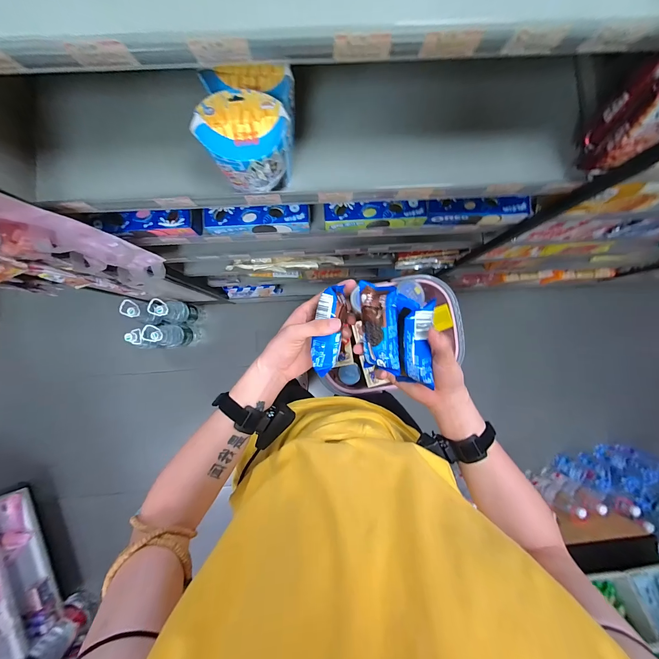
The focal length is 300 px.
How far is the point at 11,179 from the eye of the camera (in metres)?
0.466

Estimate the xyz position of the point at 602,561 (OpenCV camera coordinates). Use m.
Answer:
(1.219, 1.035, 1.324)

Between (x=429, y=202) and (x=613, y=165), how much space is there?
275mm

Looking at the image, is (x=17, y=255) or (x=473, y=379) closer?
(x=17, y=255)

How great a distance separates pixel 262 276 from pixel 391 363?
0.868 meters

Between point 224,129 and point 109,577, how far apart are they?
0.541m

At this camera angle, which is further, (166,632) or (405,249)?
(405,249)

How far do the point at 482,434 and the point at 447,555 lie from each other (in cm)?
22.4

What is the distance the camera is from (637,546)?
4.121ft

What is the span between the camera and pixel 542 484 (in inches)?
57.29

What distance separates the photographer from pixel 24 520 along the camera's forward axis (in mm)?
1251

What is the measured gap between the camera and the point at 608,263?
4.243 ft

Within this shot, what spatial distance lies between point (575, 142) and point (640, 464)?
1885mm

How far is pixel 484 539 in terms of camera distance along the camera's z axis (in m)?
0.281

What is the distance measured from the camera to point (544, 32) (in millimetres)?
284

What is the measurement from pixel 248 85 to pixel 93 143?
326 millimetres

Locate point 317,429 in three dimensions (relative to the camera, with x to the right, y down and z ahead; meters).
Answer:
(-0.018, 0.155, 0.462)

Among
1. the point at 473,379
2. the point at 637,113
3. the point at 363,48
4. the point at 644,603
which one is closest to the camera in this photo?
the point at 363,48

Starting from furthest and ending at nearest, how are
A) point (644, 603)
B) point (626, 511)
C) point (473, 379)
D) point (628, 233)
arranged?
point (473, 379), point (626, 511), point (644, 603), point (628, 233)

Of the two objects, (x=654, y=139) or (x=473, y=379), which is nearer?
(x=654, y=139)

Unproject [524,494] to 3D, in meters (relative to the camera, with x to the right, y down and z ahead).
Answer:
(0.269, 0.228, 0.410)

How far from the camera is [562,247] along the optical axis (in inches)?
36.27

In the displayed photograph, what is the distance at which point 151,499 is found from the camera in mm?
373
